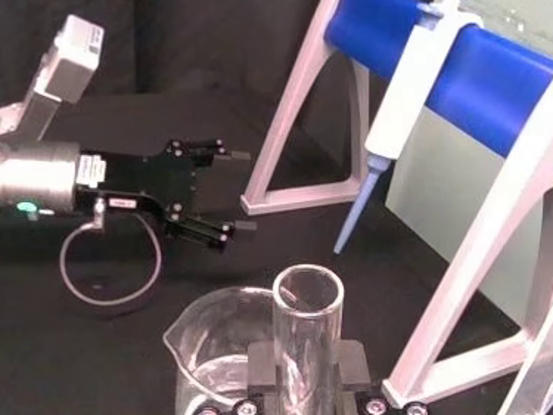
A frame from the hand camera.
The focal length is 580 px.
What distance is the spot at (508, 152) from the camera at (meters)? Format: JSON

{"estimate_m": 0.388}

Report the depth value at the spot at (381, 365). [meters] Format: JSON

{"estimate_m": 0.497}

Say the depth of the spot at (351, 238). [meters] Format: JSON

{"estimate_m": 0.646}

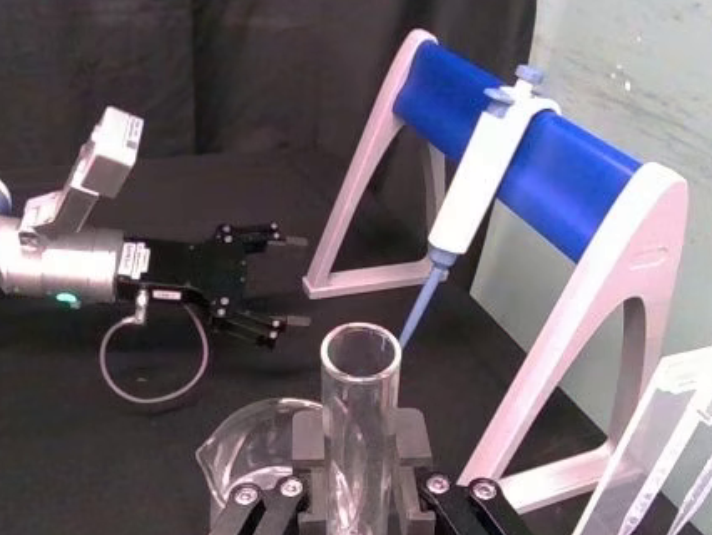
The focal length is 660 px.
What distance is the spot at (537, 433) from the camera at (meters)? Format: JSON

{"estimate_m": 0.569}

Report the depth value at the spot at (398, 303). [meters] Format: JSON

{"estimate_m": 0.695}

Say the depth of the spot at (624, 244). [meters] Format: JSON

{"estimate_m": 0.374}

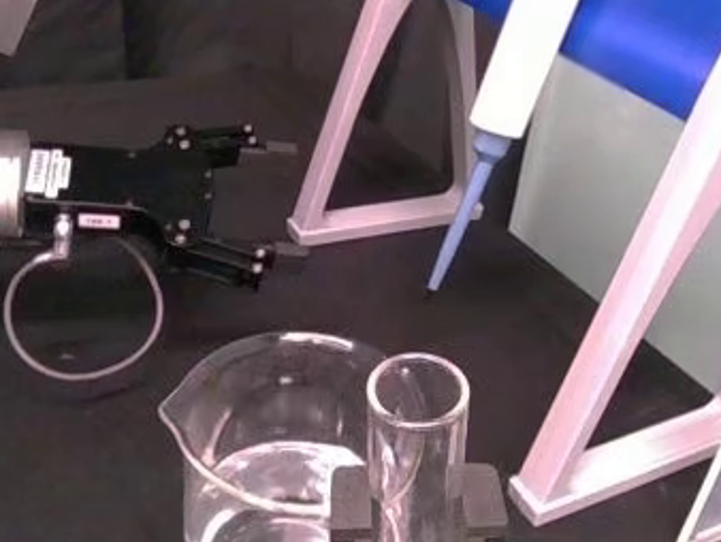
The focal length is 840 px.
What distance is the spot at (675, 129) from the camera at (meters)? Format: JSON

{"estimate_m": 0.857}

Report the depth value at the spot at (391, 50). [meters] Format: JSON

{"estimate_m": 0.958}

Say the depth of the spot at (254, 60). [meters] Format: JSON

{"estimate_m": 0.924}

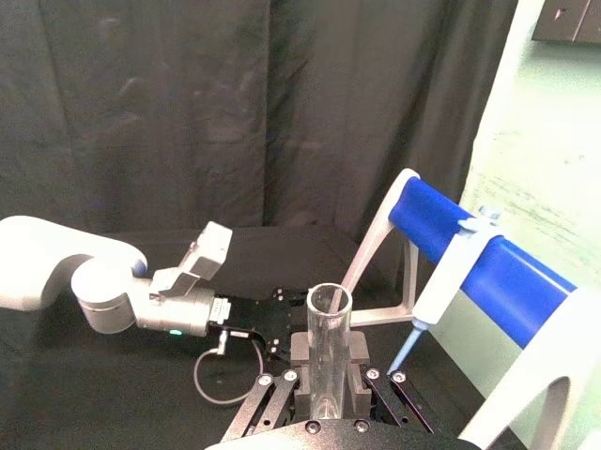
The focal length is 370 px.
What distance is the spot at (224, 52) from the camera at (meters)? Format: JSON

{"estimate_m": 0.675}

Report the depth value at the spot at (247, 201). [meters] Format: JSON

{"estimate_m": 0.840}

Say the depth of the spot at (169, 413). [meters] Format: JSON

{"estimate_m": 0.440}

